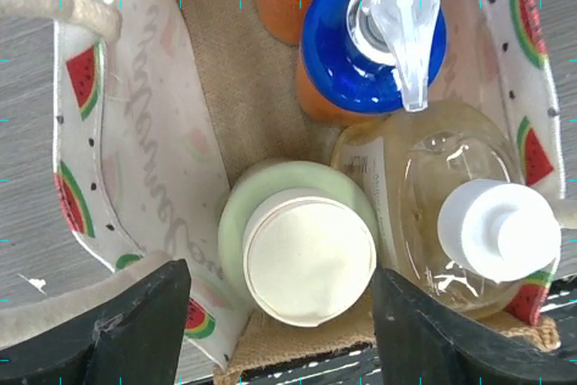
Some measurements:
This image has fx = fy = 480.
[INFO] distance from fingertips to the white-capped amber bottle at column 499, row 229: 6.6 centimeters.
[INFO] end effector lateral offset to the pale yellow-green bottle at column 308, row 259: 1.0 centimeters right.
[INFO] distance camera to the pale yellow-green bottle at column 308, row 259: 17.0 centimeters.
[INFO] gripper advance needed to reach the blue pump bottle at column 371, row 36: 5.8 centimeters.
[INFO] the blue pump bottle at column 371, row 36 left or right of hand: Right.
